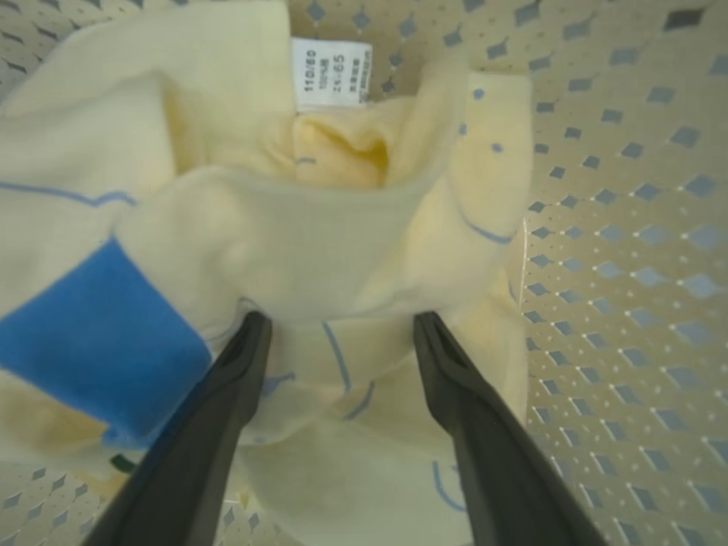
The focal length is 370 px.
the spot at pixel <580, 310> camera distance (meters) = 0.168
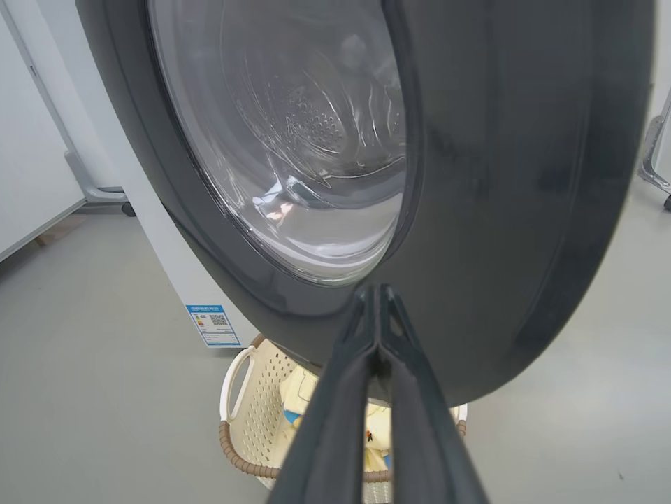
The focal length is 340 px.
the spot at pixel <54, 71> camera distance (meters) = 1.063
